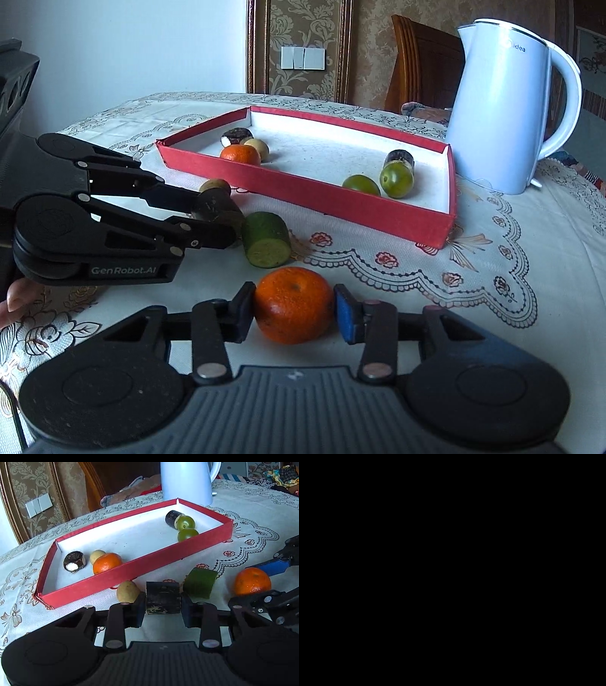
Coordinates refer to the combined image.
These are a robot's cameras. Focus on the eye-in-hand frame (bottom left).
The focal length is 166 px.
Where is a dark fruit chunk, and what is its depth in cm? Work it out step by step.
Pixel: (163, 597)
Edge pixels: (163, 581), (163, 614)
Apparent size = 614 - 581 = 33 px
True size ≈ 3.0 cm
Depth = focal length · true size / apparent size = 166 · 3.0 / 33 = 15.1 cm
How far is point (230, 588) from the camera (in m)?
0.183
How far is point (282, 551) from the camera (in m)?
0.149
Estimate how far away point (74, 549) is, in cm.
32.8
